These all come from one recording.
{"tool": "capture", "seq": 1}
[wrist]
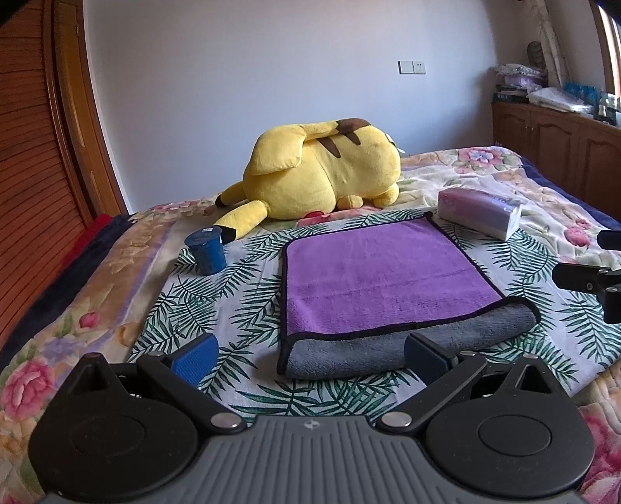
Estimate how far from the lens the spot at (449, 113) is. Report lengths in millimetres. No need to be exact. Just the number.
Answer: 1508
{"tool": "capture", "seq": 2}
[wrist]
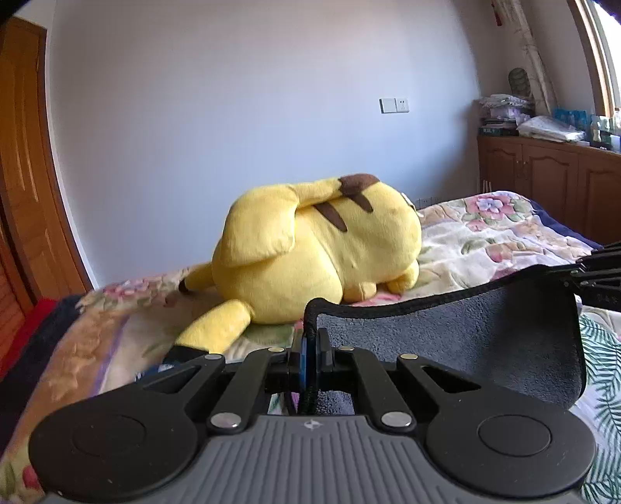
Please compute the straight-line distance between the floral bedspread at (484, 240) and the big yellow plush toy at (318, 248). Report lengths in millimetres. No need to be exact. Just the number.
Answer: 468
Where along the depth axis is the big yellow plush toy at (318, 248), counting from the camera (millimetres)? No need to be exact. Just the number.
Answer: 481
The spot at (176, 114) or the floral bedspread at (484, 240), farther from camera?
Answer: spot at (176, 114)
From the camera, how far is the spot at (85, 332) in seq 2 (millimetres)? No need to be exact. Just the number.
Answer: 461
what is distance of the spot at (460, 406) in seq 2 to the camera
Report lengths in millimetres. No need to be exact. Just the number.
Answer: 61
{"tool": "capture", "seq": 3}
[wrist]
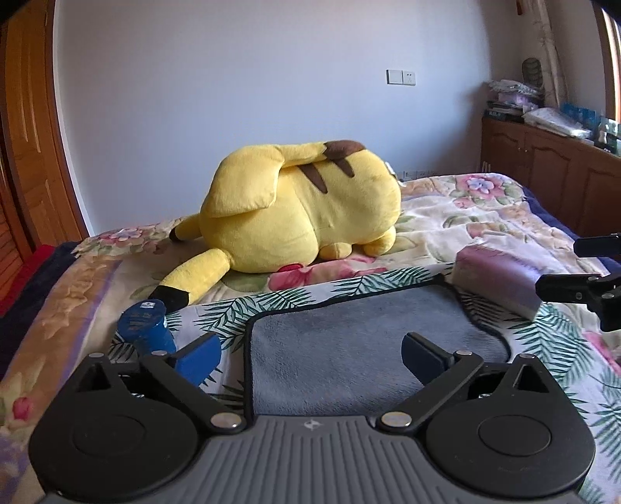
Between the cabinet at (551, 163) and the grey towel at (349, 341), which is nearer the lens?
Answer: grey towel
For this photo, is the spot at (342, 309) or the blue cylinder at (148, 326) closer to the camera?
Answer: blue cylinder at (148, 326)
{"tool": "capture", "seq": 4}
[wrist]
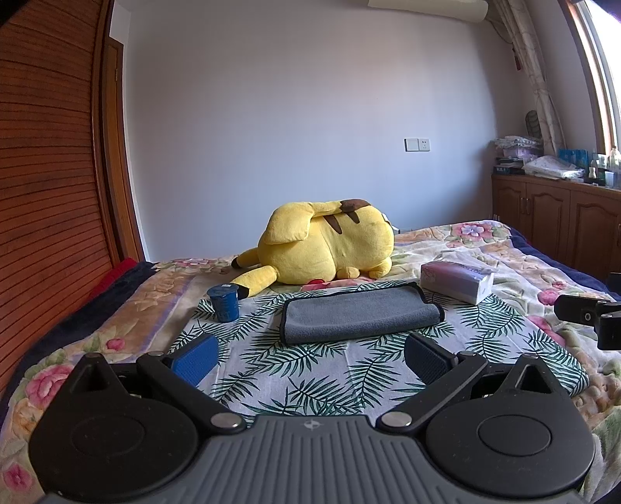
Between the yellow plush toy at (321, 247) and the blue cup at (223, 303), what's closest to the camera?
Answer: blue cup
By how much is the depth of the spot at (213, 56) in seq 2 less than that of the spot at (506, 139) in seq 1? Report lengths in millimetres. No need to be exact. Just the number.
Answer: 332
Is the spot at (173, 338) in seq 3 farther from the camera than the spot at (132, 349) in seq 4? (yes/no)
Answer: No
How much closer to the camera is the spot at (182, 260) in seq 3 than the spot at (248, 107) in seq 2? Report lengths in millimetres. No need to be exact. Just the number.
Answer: 677
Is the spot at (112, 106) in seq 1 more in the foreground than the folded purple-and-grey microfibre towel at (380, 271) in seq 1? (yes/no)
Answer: No
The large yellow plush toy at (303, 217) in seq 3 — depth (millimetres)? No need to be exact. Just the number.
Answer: 510
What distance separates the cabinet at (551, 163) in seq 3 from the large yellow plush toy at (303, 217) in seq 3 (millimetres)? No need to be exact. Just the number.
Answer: 1402
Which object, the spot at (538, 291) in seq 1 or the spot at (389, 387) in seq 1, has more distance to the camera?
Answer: spot at (538, 291) in seq 1
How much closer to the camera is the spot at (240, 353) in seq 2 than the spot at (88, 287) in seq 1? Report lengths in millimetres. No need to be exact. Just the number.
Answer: 76
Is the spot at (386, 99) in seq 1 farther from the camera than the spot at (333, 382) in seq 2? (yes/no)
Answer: Yes
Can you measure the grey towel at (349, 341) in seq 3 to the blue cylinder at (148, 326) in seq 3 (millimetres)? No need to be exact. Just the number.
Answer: 245
